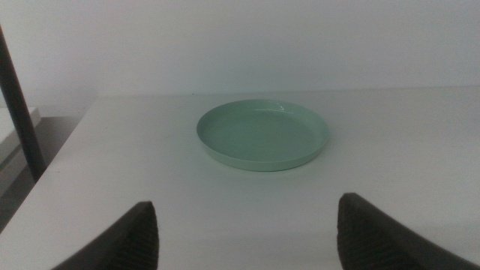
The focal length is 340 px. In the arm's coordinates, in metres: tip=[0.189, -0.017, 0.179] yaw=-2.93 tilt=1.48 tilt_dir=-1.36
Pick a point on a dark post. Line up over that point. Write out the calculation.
Dark post: pixel (9, 79)
Going straight down, the gripper lands: below the image
Gap right in the image ≈ -0.265 m
Gap up in the image ≈ 0.286 m
Image right, in the arm's axes = (cos(yaw), sin(yaw)) = (cos(-2.93), sin(-2.93)) = (-0.978, -0.210)
Image up, in the arm's axes = (-sin(yaw), cos(yaw)) = (0.210, -0.978)
Move = gap right * image right + gap up * image up = -0.265 * (-0.978, -0.210) + 0.286 * (0.210, -0.978) = (0.319, -0.224) m
Goal = tip + move = (0.189, -0.017) + (0.319, -0.224) = (0.508, -0.241) m
Distance to move = sqrt(0.319^2 + (-0.224)^2) = 0.390 m
Lined up before moving (within 0.02 m)? 0.390 >= 0.02, so no
